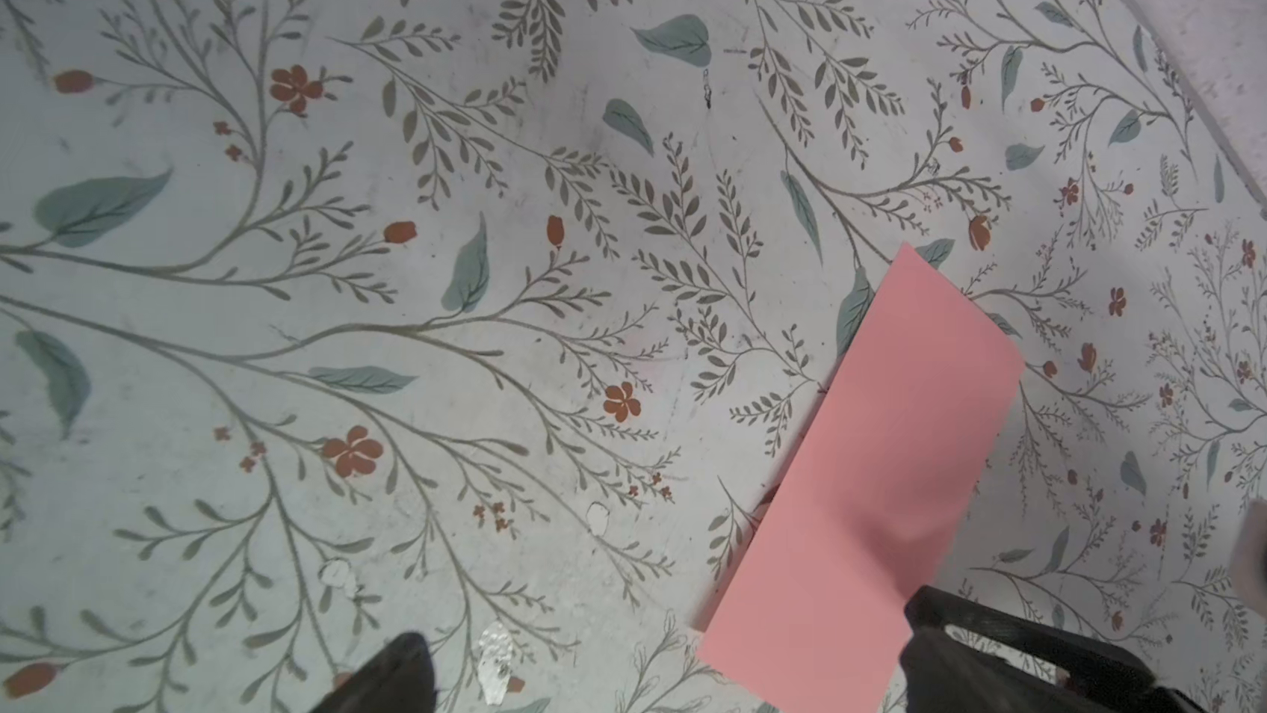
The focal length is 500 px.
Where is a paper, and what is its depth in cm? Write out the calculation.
Position in the image: (877, 474)
Endpoints: (769, 703), (981, 311)
Span in pixels = √((981 - 769)² + (703 - 311)²) = 446 px
Real span ≈ 20.5 cm
Distance from the camera = focal length × real span / span in pixels = 500 × 20.5 / 446 = 23.0 cm
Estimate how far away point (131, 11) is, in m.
0.140
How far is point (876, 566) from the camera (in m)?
0.238
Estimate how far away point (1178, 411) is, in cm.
32.1
